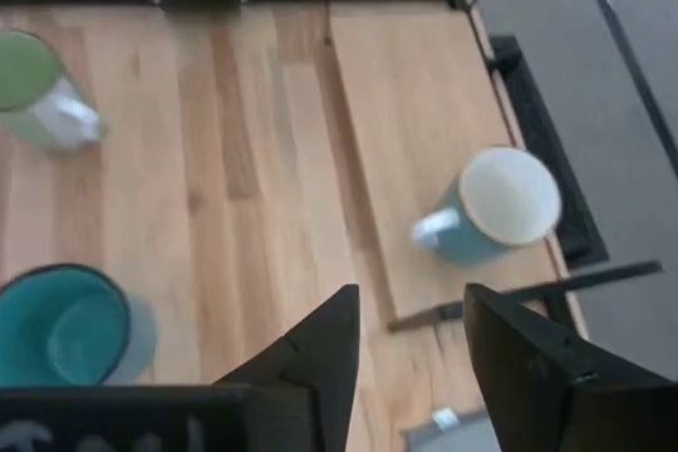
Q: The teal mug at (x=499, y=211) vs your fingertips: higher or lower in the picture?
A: higher
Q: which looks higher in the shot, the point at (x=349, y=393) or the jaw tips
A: the jaw tips
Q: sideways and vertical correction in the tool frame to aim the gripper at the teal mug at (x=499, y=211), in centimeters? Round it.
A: 10 cm to the right, 6 cm down
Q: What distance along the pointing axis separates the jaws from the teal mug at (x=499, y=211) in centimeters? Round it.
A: 24 cm
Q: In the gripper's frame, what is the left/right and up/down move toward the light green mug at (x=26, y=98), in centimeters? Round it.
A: 33 cm to the left, 4 cm up
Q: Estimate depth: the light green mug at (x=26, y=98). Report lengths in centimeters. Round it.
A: 36 cm
